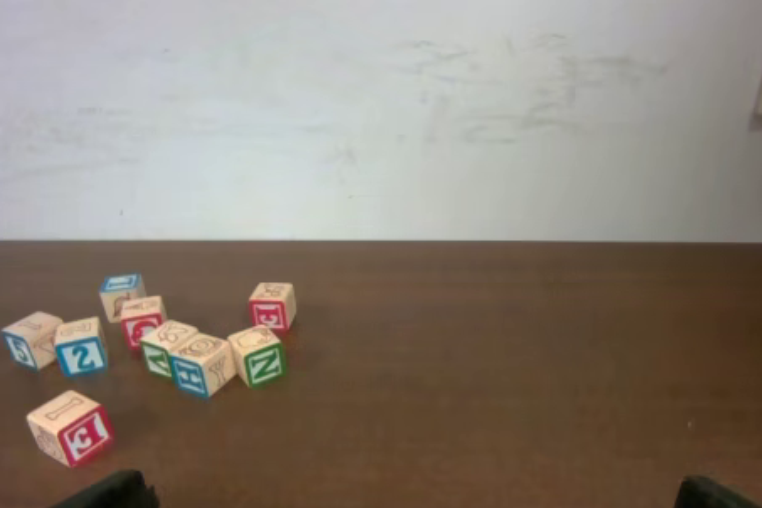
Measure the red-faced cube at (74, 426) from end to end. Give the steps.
True span ≈ 4.1 cm
Opposite edges: (41, 447), (103, 410)
Span in the image = √((103 - 41)² + (447 - 410)²) = 72 px
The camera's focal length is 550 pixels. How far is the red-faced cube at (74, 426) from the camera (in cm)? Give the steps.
Depth = focal length × true span / span in the image = 550 × 4.1 / 72 = 31.3 cm
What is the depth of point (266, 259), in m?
0.59
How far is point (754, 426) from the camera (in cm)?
35.9
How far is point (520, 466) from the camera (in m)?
0.33
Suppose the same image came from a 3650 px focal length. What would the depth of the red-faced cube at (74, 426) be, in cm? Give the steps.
Depth = focal length × true span / span in the image = 3650 × 4.1 / 72 = 207.8 cm
